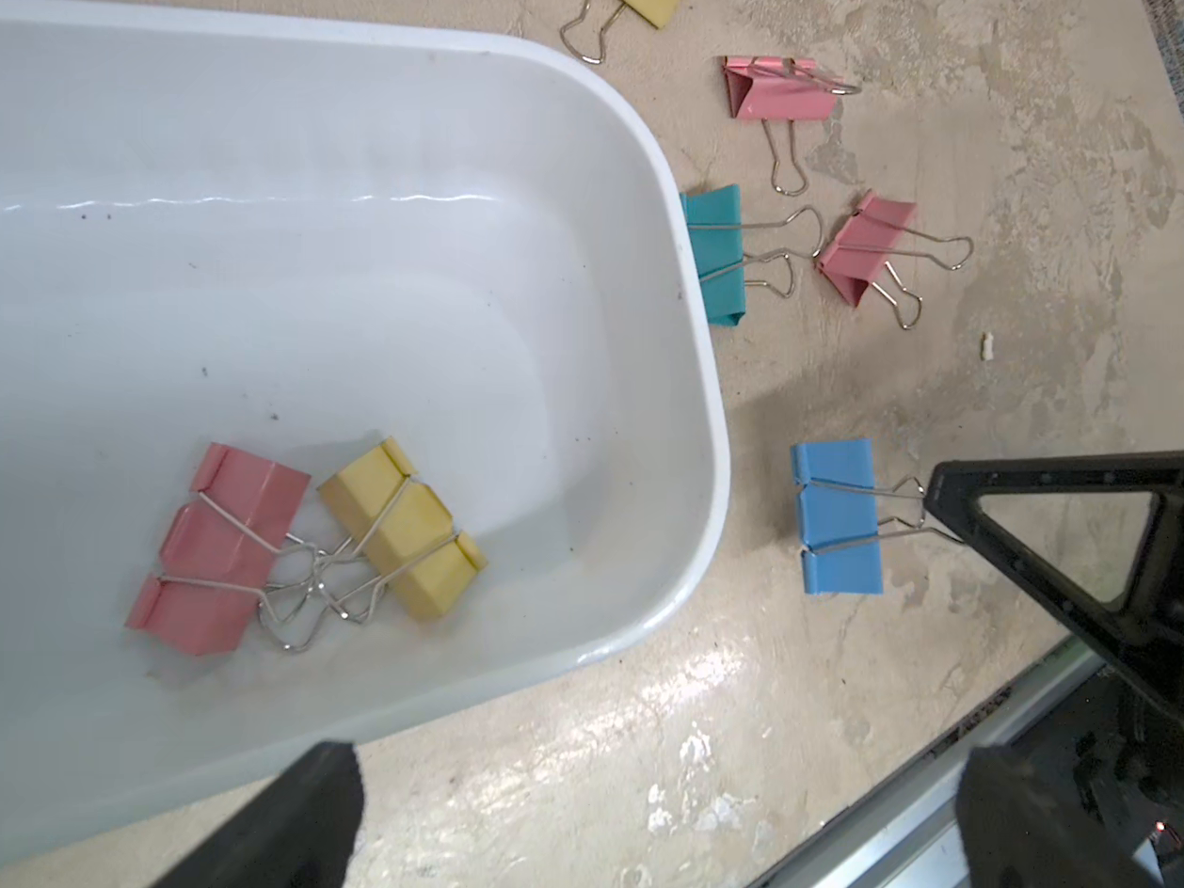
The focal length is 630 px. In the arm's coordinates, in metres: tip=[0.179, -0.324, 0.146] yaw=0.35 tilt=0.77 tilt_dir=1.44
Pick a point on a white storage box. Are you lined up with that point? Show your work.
White storage box: pixel (674, 277)
Going straight down, the gripper lands at: (559, 688)
Offset right in the picture ≈ 0.032 m
Offset up in the picture ≈ 0.106 m
Picture right, in the arm's axes = (cos(yaw), sin(yaw)) = (cos(0.35), sin(0.35)) = (0.939, 0.343)
Picture up, in the arm's axes = (-sin(yaw), cos(yaw)) = (-0.343, 0.939)
Move = offset right × picture right + offset up × picture up = 0.032 × (0.939, 0.343) + 0.106 × (-0.343, 0.939) = (-0.006, 0.111) m
New position = tip + move = (0.179, -0.324) + (-0.006, 0.111) = (0.173, -0.213) m
Distance to move = √((-0.006)² + 0.111²) = 0.111 m
Lined up (within 0.02 m)? 0.111 ≥ 0.02, so no
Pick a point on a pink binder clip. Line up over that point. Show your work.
Pink binder clip: pixel (224, 543)
Going straight down, the gripper lands at: (559, 688)
Offset right in the picture ≈ -0.082 m
Offset up in the picture ≈ 0.033 m
Picture right, in the arm's axes = (cos(yaw), sin(yaw)) = (cos(0.35), sin(0.35)) = (0.939, 0.343)
Picture up, in the arm's axes = (-sin(yaw), cos(yaw)) = (-0.343, 0.939)
Move = offset right × picture right + offset up × picture up = -0.082 × (0.939, 0.343) + 0.033 × (-0.343, 0.939) = (-0.088, 0.003) m
New position = tip + move = (0.179, -0.324) + (-0.088, 0.003) = (0.091, -0.321) m
Distance to move = √((-0.088)² + 0.003²) = 0.088 m
Lined up before the move (within 0.02 m)? 0.088 ≥ 0.02, so no
